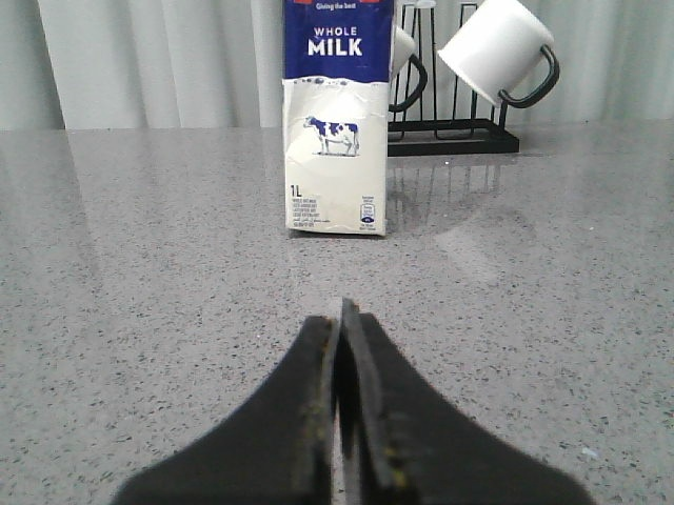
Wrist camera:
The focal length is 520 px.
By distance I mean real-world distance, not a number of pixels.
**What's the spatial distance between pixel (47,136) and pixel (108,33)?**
Just about 17.2 cm.

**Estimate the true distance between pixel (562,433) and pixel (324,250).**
That's roughly 19.9 cm.

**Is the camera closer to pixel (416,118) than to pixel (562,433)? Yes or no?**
no

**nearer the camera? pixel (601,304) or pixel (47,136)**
Pixel (601,304) is nearer the lens.

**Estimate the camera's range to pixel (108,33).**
Somewhere near 72.2 cm.

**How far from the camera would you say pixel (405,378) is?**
It's 8.7 cm away.

